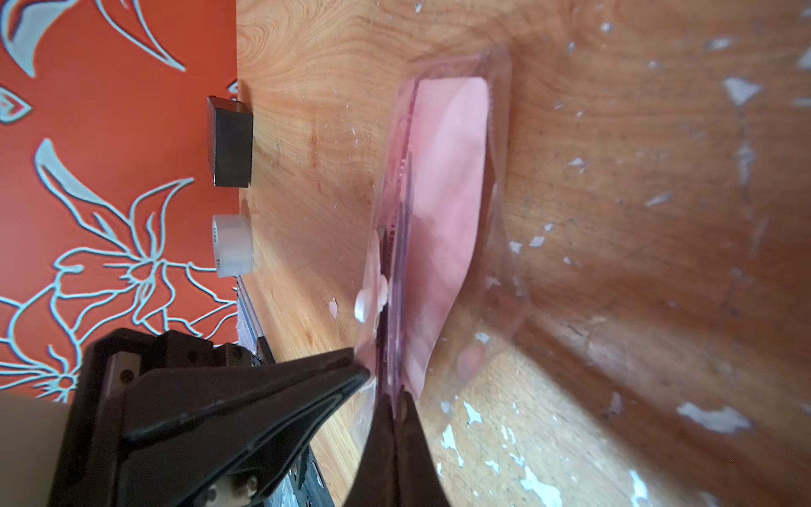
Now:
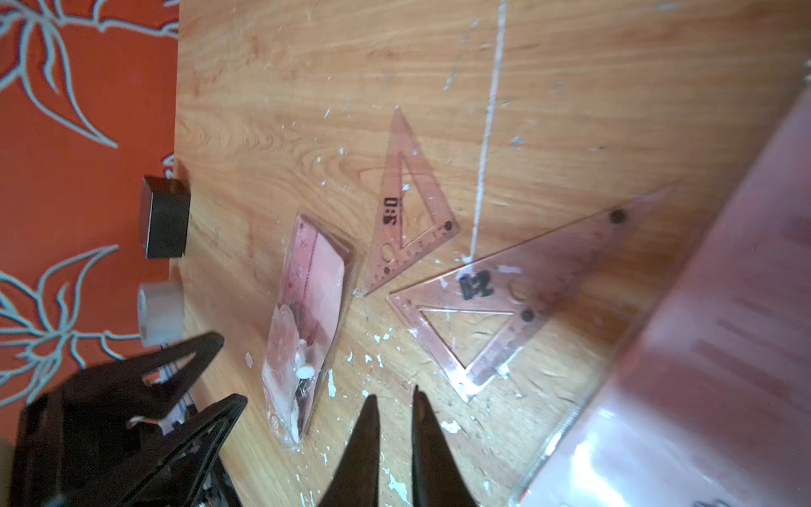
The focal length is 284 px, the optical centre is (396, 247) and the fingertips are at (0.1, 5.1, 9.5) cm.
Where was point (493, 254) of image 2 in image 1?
out of view
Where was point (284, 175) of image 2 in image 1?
[355, 32]
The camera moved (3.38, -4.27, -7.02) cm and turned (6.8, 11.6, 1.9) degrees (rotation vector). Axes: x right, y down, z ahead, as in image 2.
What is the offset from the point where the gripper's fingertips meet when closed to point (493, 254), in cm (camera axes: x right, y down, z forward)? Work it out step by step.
In image 1: out of view, so can't triangulate
Depth by eye ≈ 13.1 cm
Right of the camera = (x − centre x) × depth / focal length = (493 − 396) × 13.1 / 284 = 4.5 cm
Down from the camera = (y − centre y) × depth / focal length = (254 − 247) × 13.1 / 284 = 0.3 cm
From the fingertips = (right, down, depth) − fingertips = (4.5, 0.3, 13.1) − (0.1, 5.1, 9.5) = (4.4, -4.8, 3.6) cm
Would the fingertips close on that exact spot? no
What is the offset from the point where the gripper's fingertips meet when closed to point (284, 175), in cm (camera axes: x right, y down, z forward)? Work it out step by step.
In image 1: (355, 32)
Lens distortion: small
Corrected for the turn = (355, 32) rotated by (-6.8, -11.6, -1.9) degrees = (293, 74)
Disparity in y = 74 − 175 = -101 px
Pixels from centre = 74 − 247 = -173 px
Depth = (focal length × move down − pixels from centre × move ahead) / disparity = (284 × (-4.27) − (-173) × (-7.02)) / (-101) = (-1212.68 − 1214.46) / (-101) = -2427.14 / (-101) = 24.0 cm
Right of the camera ≈ -9.5 cm
Down from the camera ≈ -5.6 cm
From the fingertips = (right, down, depth) − fingertips = (-9.5, -5.6, 24.0) − (0.1, 5.1, 9.5) = (-9.6, -10.7, 14.5) cm
Would the fingertips close on that exact spot? no
